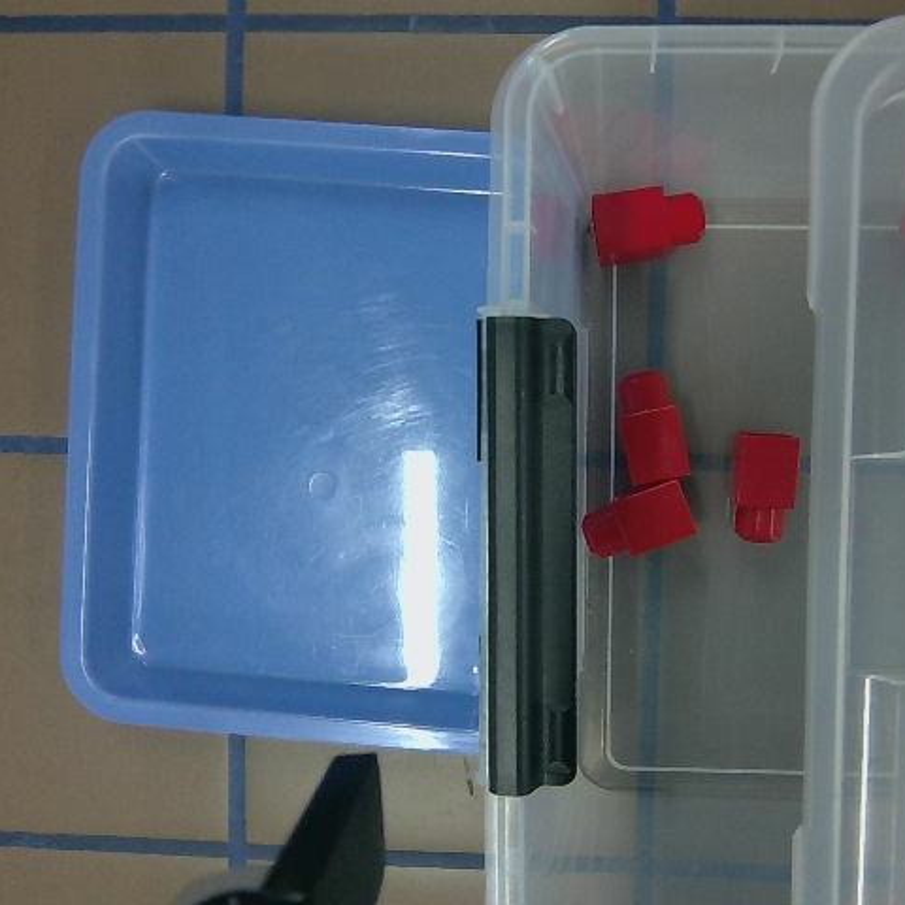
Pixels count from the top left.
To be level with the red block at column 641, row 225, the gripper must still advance 307 mm.
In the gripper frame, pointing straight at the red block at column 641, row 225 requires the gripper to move up.
